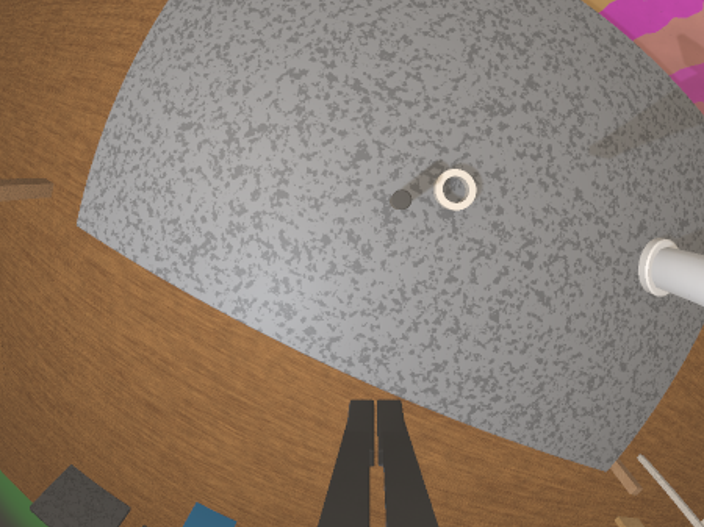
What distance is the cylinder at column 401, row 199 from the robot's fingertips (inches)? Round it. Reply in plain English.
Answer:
The distance separating the cylinder at column 401, row 199 from the fingertips is 9 inches.
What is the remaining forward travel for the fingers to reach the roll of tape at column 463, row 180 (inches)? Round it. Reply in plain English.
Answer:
To be level with the roll of tape at column 463, row 180, the gripper must still advance 11 inches.
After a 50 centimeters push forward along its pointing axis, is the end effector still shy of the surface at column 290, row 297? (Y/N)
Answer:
N
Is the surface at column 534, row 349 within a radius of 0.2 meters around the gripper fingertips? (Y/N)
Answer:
N
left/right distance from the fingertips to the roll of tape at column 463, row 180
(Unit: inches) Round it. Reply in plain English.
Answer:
The side-to-side move that centers the gripper on the roll of tape at column 463, row 180 is 4 inches right.
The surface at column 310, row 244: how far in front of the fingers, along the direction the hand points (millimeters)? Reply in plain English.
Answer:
Moving straight along its axis, the tool tip reaches the level of the surface at column 310, row 244 after 302 millimeters.
